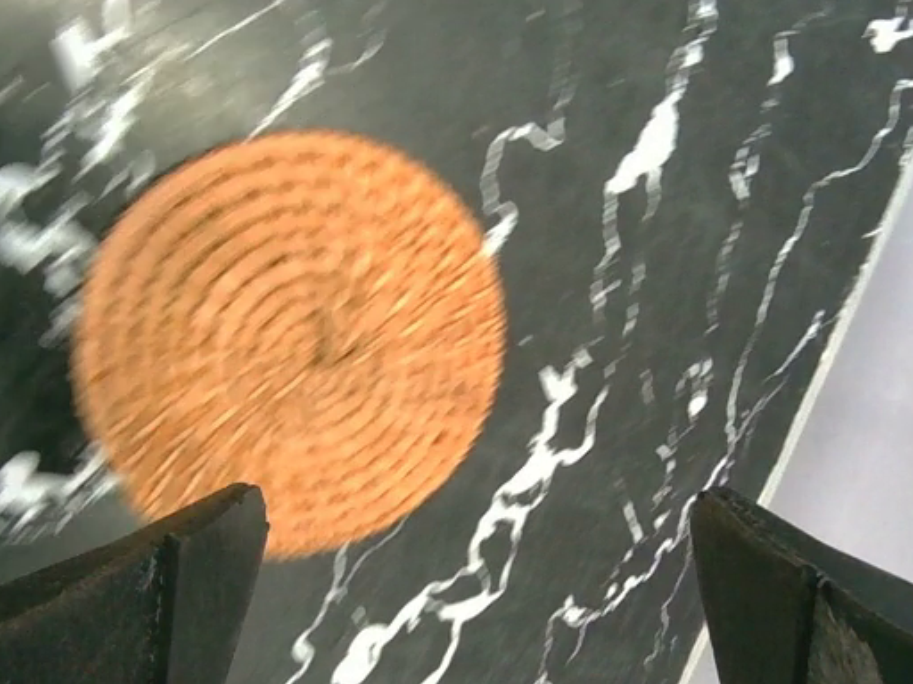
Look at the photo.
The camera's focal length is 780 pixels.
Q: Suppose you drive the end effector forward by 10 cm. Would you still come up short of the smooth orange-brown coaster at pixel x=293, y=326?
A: no
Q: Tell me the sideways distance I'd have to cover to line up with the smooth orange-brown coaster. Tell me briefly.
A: 4.0 cm left, more or less.
